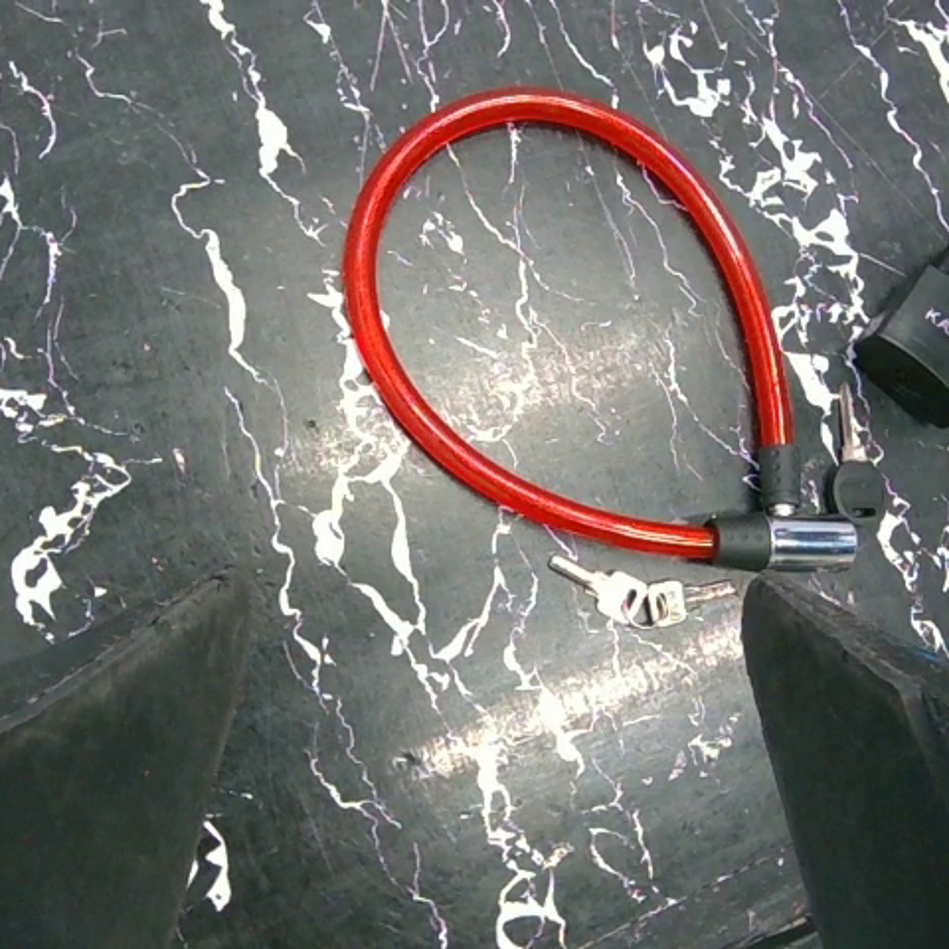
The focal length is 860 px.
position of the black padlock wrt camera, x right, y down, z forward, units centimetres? 17.9, -5.7, 35.8
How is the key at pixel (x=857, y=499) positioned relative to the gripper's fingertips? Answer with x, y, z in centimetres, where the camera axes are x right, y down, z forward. 15.5, -1.1, 22.1
